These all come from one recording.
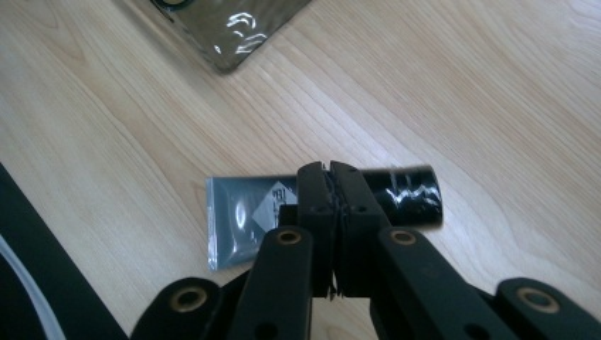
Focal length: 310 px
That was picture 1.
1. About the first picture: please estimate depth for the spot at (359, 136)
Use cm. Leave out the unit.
21.0
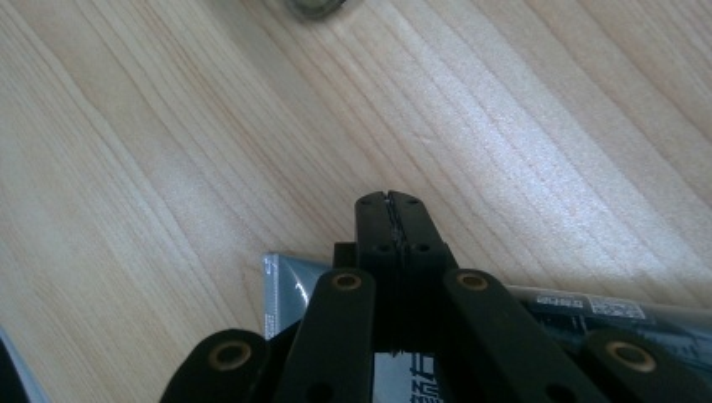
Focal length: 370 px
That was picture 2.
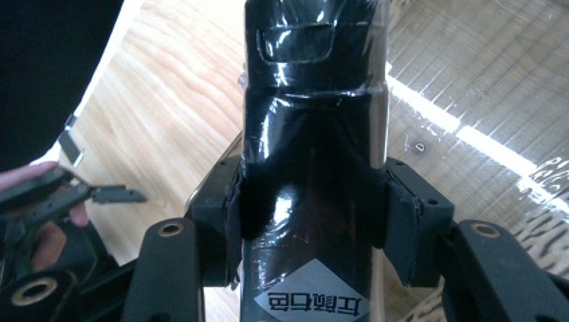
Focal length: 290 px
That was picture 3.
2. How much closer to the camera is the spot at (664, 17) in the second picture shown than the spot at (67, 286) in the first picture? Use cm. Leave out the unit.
11.3
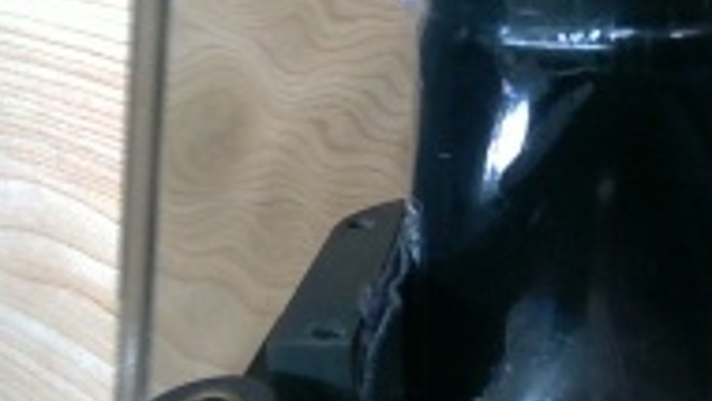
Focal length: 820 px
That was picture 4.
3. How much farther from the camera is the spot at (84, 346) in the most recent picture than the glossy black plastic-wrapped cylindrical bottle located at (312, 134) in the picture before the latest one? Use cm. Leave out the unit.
18.5
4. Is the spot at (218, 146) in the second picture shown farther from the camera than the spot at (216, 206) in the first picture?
nope
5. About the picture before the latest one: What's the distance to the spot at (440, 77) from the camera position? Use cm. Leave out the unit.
20.0
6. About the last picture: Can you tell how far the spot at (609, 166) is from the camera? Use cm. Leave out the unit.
7.1
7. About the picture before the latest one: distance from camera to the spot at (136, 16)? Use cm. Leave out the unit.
32.8
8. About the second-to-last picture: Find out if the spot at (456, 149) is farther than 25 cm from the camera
nope
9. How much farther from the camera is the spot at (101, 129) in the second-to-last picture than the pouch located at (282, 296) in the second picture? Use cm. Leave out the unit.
24.0
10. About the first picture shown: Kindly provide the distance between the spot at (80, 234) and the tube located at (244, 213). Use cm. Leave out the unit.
12.7
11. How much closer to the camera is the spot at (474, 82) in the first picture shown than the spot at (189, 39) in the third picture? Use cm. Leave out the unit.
8.8
